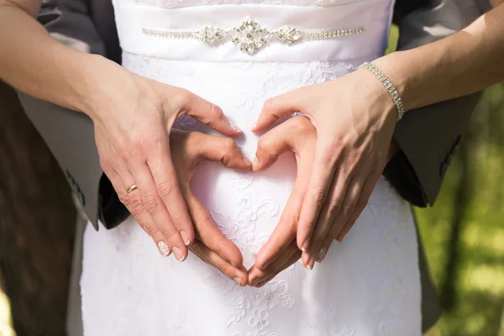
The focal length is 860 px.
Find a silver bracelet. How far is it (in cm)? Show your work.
Position in the image: (386, 86)
Edges: (368, 62), (403, 114)
Size in the image = √((403 - 368)² + (114 - 62)²) = 63 px
True size ≈ 5.5 cm
Depth = focal length · true size / size in the image = 860 · 5.5 / 63 = 75.1 cm
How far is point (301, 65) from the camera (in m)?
0.780
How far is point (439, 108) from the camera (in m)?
0.827
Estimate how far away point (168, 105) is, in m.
0.740
